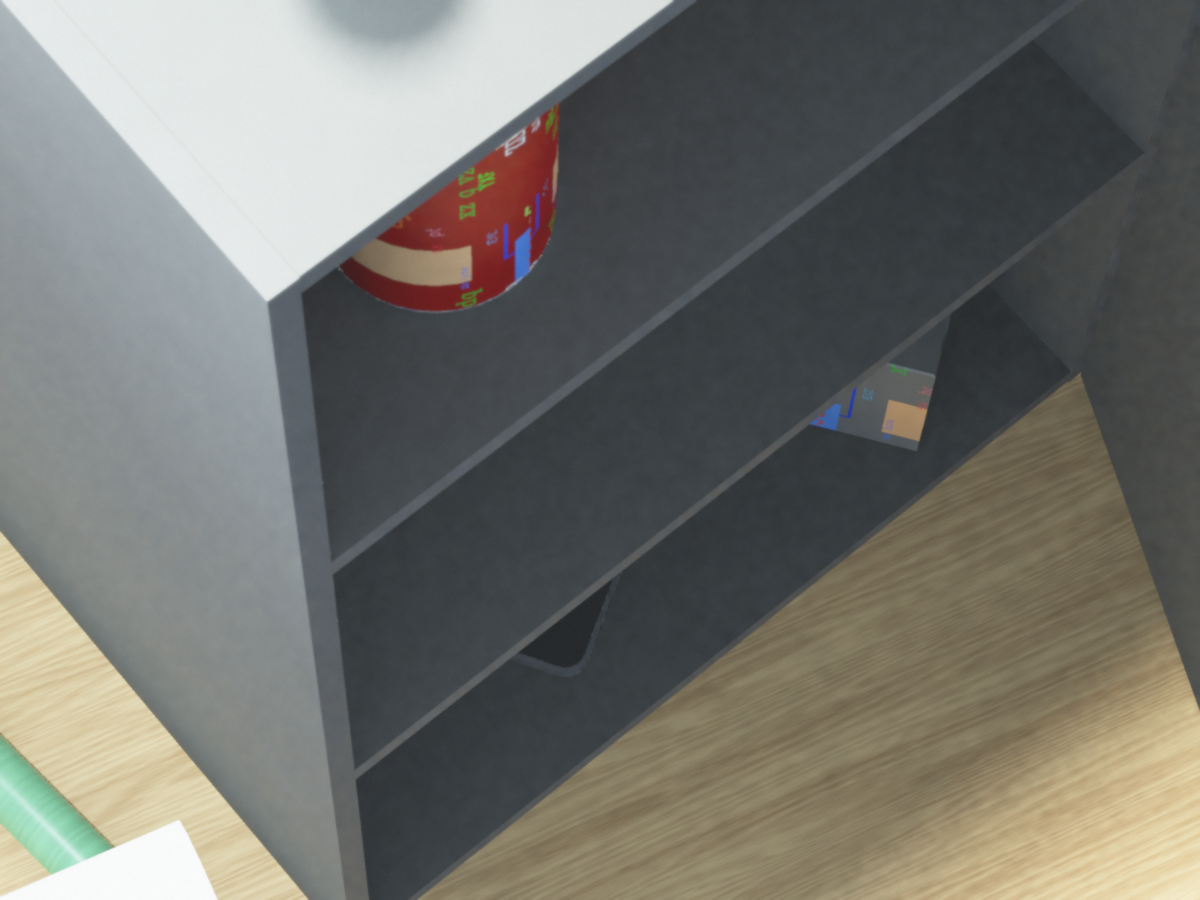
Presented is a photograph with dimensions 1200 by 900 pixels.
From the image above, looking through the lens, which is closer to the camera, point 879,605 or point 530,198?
point 530,198

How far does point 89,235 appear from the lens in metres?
1.12

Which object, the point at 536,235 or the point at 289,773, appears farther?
the point at 289,773

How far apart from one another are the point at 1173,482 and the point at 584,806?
266 millimetres

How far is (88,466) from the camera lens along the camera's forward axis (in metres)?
1.36

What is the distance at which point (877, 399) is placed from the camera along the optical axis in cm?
161.2

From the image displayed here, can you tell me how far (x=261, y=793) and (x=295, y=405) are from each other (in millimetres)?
466

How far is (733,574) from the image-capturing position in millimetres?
1627

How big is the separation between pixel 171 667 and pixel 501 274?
1.128 feet

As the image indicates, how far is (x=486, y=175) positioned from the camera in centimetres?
113.8

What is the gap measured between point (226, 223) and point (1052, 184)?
53.3 cm

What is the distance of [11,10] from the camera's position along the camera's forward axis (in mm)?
1027

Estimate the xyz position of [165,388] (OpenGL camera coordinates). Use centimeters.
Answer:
(-12.7, 1.8, -117.2)

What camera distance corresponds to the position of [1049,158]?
147.4 cm

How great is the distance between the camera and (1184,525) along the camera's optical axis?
1.57 m

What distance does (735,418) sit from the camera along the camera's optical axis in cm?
143.2

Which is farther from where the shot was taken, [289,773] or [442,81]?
[289,773]

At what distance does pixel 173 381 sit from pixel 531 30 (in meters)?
0.19

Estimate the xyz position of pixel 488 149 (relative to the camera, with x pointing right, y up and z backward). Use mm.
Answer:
(-28, 77, -1024)

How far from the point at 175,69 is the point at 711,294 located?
1.492 feet

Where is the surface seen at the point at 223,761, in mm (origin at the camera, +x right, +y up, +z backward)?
(-144, -119, -1536)

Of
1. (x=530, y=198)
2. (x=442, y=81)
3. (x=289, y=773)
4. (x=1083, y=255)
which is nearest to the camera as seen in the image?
(x=442, y=81)

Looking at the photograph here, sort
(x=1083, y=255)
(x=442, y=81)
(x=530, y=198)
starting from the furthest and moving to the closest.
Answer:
(x=1083, y=255), (x=530, y=198), (x=442, y=81)
